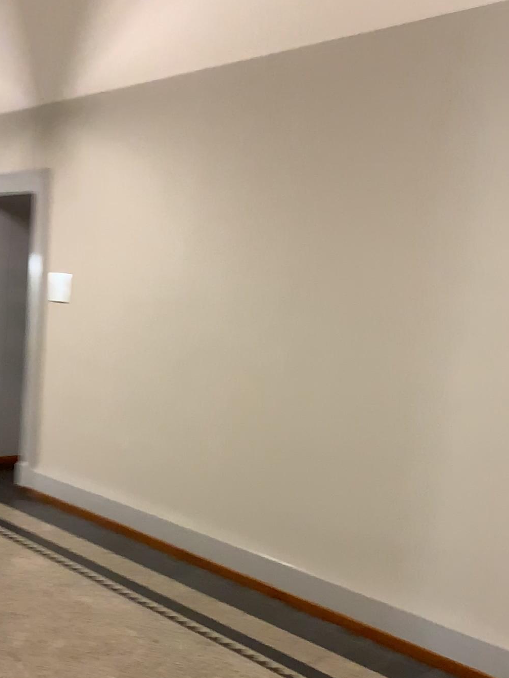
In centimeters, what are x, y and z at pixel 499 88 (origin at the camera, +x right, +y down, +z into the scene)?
(109, -112, 370)

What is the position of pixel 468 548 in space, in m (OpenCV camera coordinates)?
(0.99, 0.97, 3.70)

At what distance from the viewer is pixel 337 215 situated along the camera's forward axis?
436 cm

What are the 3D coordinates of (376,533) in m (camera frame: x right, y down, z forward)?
(0.62, 0.99, 4.09)

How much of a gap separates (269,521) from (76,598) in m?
1.15

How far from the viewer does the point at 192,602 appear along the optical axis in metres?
4.26

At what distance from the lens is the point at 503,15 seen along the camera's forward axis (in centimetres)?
371

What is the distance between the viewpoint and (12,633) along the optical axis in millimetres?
3678

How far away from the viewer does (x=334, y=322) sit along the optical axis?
4.35 meters

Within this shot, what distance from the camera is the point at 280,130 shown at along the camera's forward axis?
4.71 meters

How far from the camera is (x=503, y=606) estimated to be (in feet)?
11.7

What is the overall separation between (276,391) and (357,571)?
110 centimetres

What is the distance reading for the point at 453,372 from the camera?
3.80 m

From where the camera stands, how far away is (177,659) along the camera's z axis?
3.53 meters

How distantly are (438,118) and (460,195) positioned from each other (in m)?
0.40
